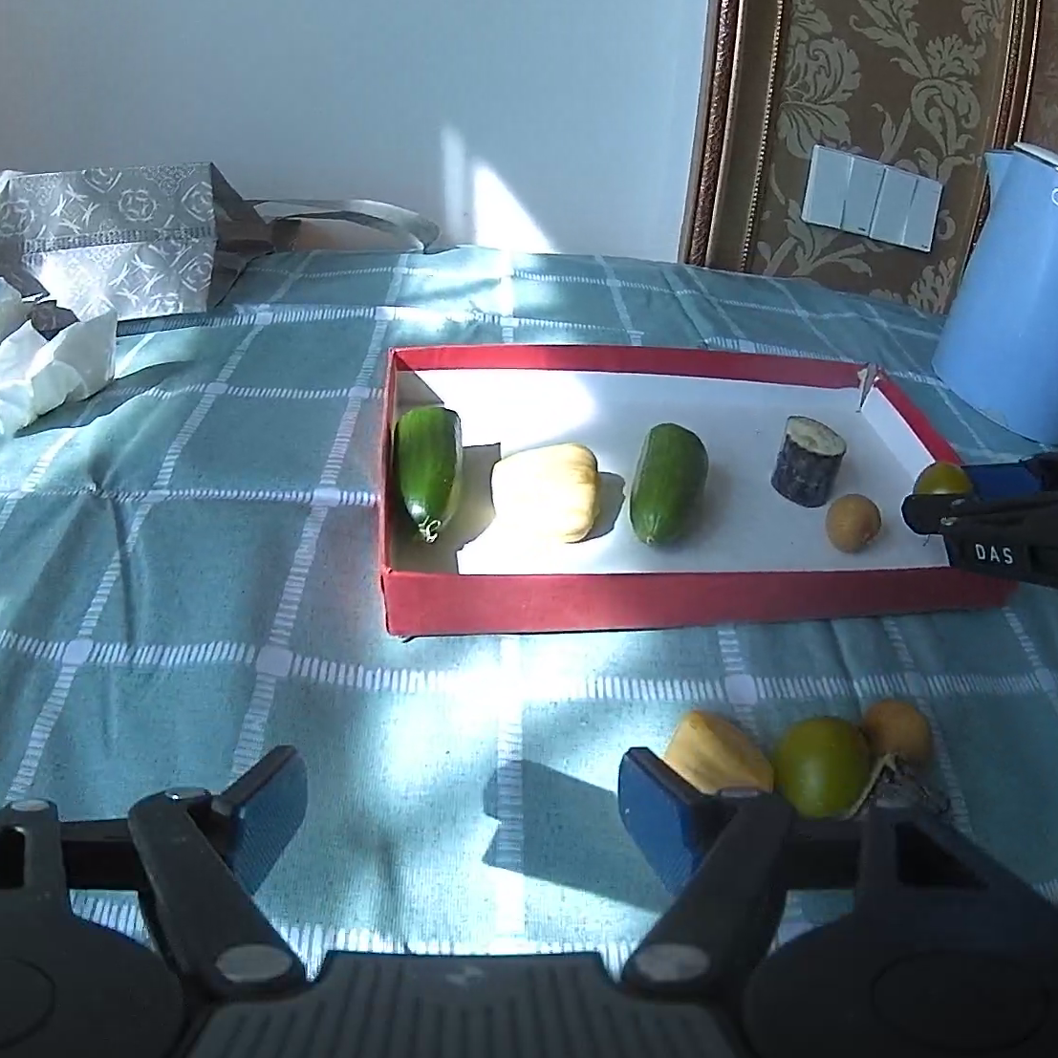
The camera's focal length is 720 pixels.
[request] Would you mind estimating how wide the cucumber at pixel x=675, y=460 is?
[reply] about 32 millimeters
[request] For the blue kettle at pixel x=1030, y=326 and the red box at pixel x=478, y=580, which is farther from the camera?
[reply] the blue kettle
